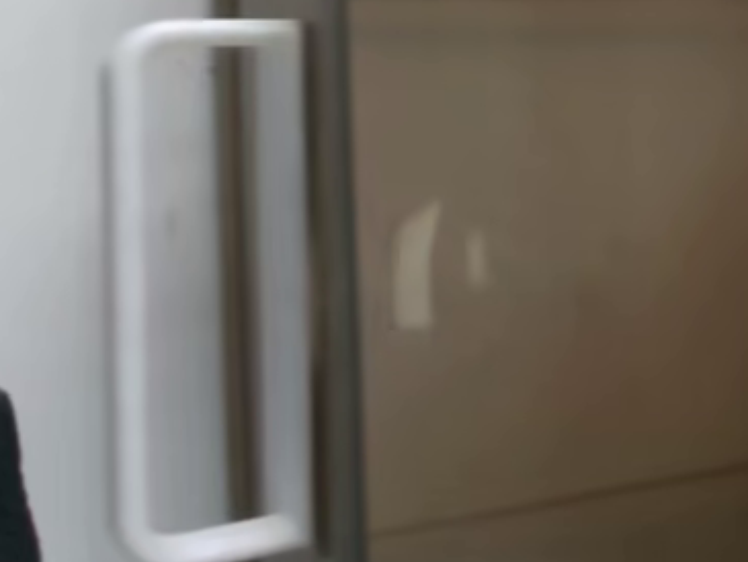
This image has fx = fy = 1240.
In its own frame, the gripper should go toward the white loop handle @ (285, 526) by 3.5 cm left and 9.2 cm down.
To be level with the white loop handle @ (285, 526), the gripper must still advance 9.1 cm.
